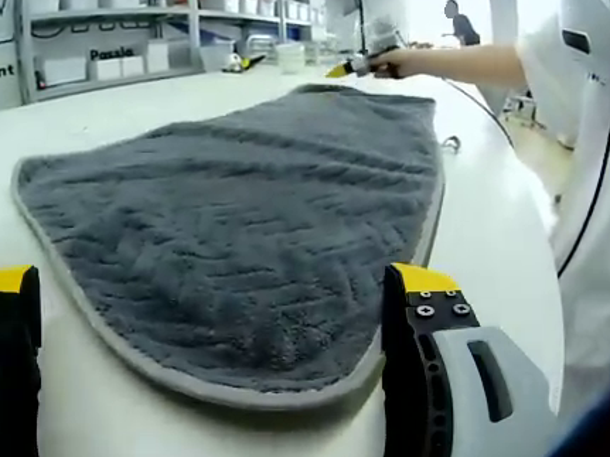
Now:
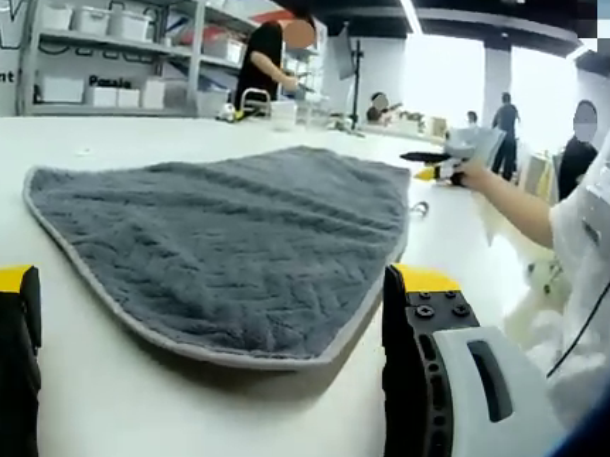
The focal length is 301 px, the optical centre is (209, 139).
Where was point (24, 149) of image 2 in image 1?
[22, 139]
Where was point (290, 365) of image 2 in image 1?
[308, 403]
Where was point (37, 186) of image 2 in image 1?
[25, 178]
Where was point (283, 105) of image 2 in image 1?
[290, 47]
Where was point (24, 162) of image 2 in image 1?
[15, 154]
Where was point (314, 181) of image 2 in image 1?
[331, 124]
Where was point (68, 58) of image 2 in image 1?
[65, 38]
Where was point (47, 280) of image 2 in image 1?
hidden
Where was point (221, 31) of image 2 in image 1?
out of view
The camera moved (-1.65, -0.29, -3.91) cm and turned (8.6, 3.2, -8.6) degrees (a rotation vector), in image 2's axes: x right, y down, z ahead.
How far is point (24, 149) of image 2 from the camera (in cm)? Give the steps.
In image 1: (22, 139)
Lens distortion: too large to triangulate
Depth ≈ 45.7 cm
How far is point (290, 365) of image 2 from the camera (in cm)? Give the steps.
In image 1: (308, 403)
Lens distortion: too large to triangulate
Depth ≈ 8.3 cm
